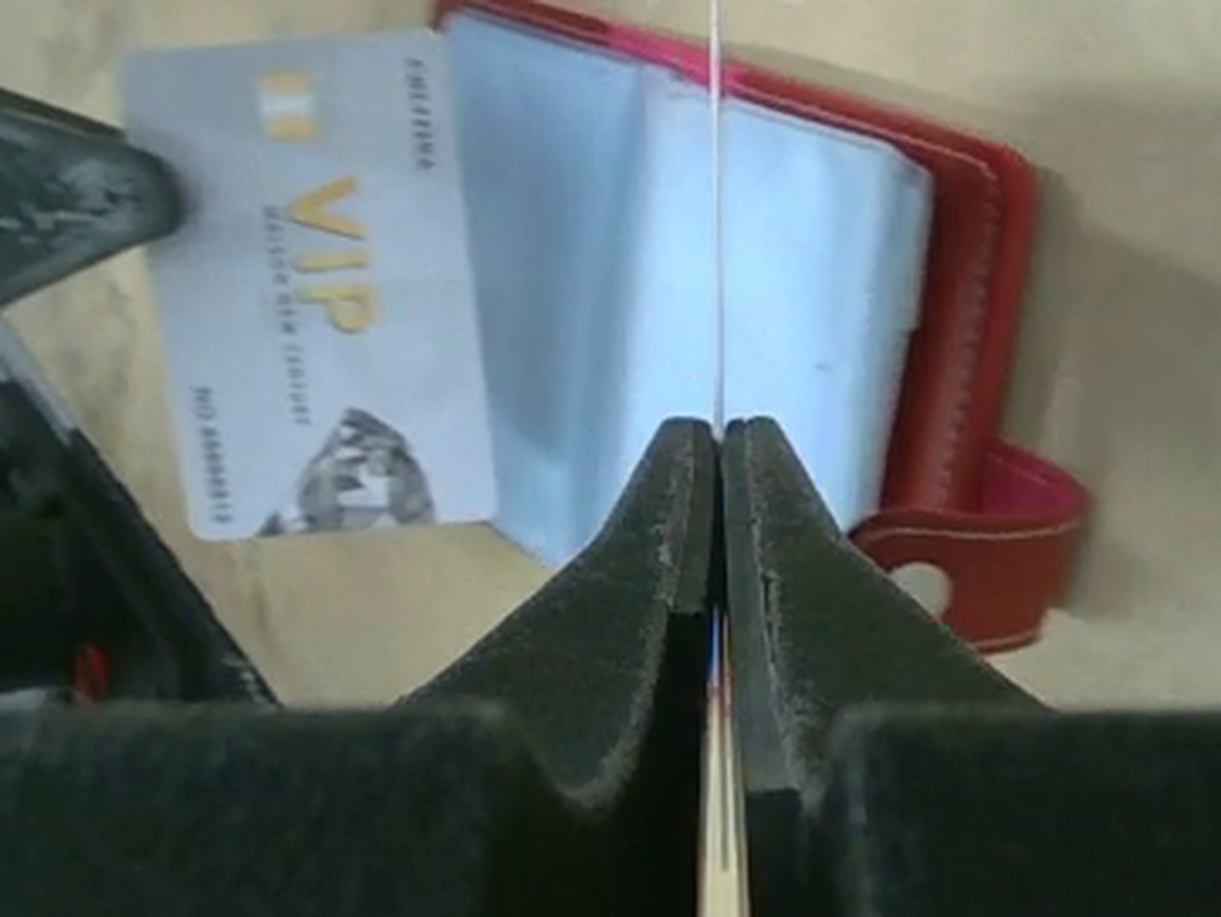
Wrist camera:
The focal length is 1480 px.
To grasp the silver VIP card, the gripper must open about 0.051 m.
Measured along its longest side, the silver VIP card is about 0.081 m.
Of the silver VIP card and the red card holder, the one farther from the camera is the silver VIP card.
